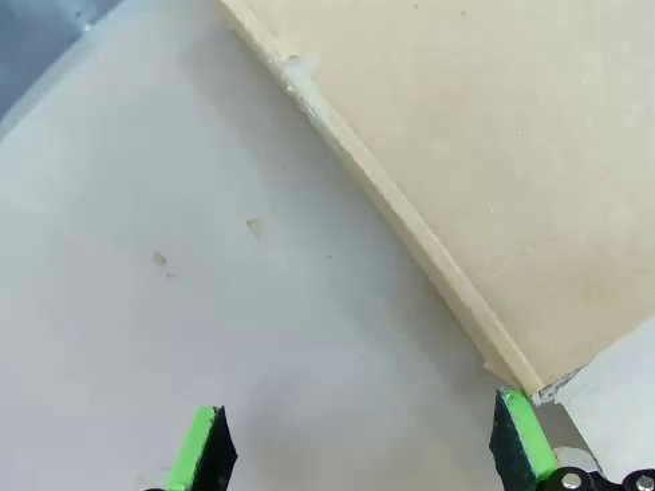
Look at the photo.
camera-to-spot at <350, 355> distance:
240 millimetres.
the spot at <348, 47> depth estimate:
152 millimetres.
camera range to the spot at <221, 467>:
125 millimetres.
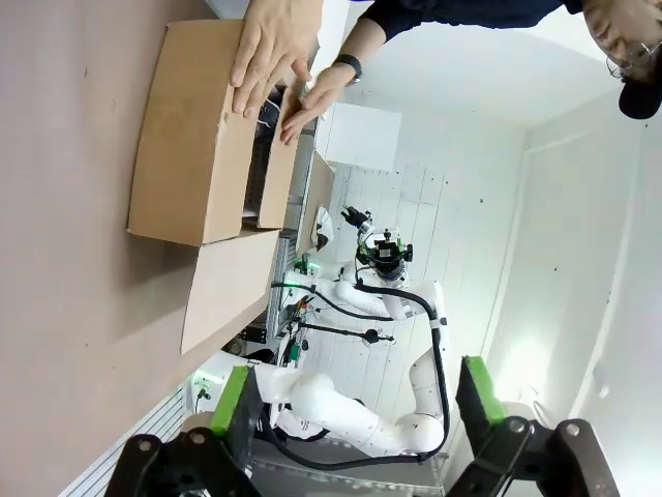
camera-to-spot at <256, 106> distance:
393 millimetres.
the spot at <26, 193> depth estimate:
226 millimetres.
camera range to the spot at <194, 230>:
367 millimetres.
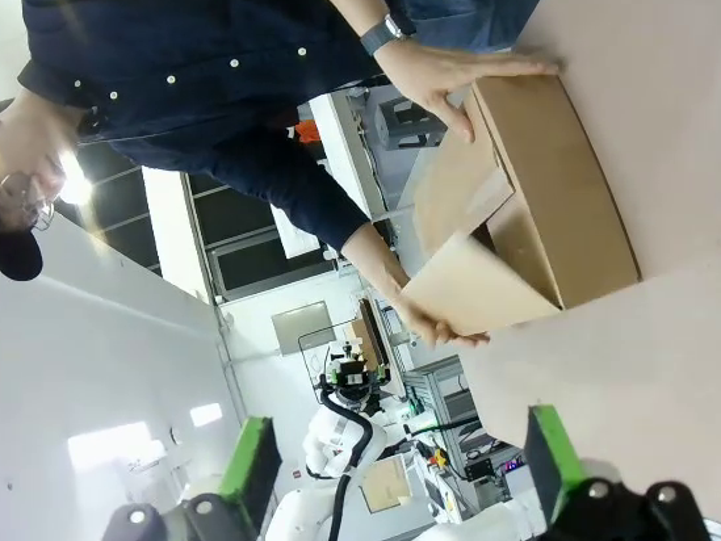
camera-to-spot at <560, 272> distance:
408 millimetres.
the spot at <66, 240> depth estimate:
2606 millimetres.
camera range to the spot at <704, 170>:
305 millimetres.
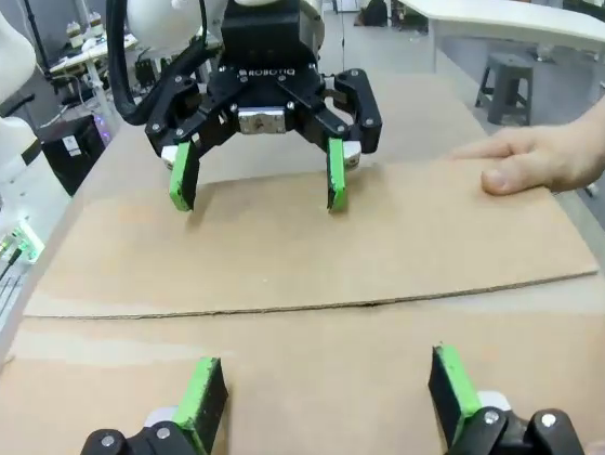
camera-to-spot at <292, 228> distance:
230 millimetres.
the spot at <372, 208> depth estimate:
234 millimetres.
camera range to the spot at <187, 452>:
85 millimetres.
